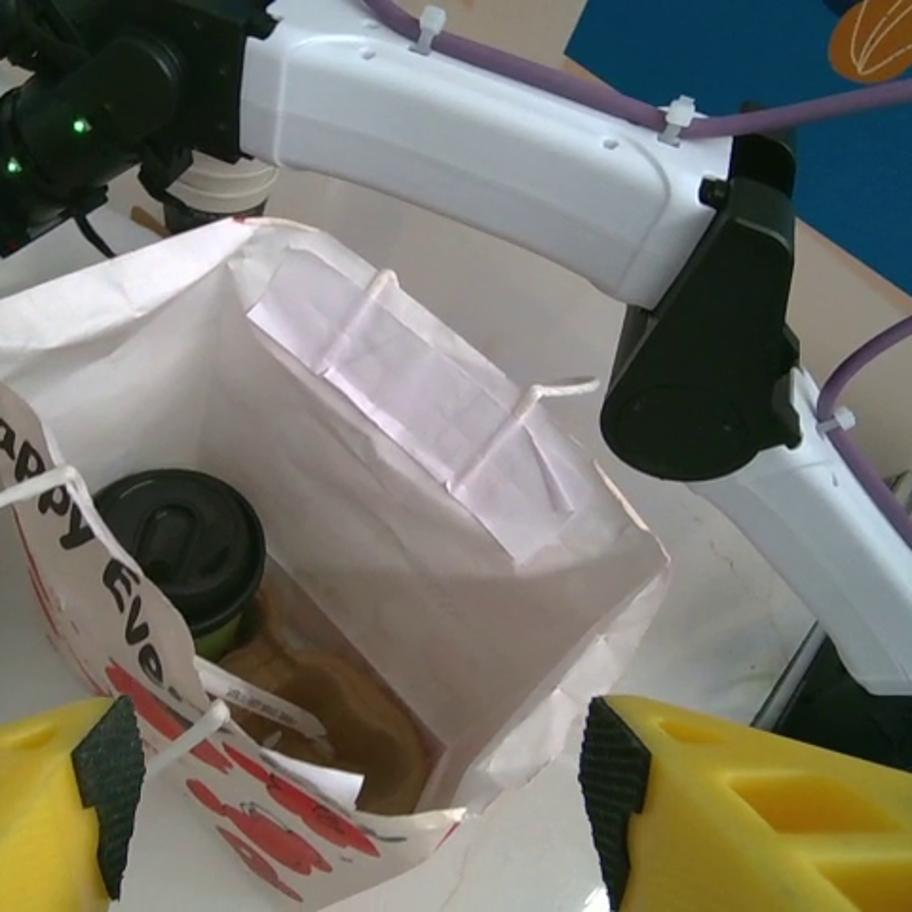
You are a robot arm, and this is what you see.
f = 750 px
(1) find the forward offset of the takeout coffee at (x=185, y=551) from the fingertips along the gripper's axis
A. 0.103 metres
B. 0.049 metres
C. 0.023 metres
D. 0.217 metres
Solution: D
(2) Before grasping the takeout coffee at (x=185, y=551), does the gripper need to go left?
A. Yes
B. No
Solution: A
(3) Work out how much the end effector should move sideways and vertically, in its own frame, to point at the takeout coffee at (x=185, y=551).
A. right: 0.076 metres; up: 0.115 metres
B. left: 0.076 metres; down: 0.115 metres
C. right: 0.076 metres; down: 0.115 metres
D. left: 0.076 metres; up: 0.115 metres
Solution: B
